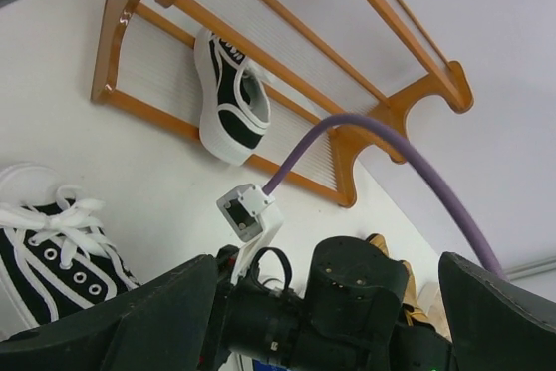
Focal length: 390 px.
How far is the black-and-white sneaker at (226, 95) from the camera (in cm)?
54.1
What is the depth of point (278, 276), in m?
0.587
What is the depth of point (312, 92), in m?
0.553
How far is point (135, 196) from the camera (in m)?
0.450
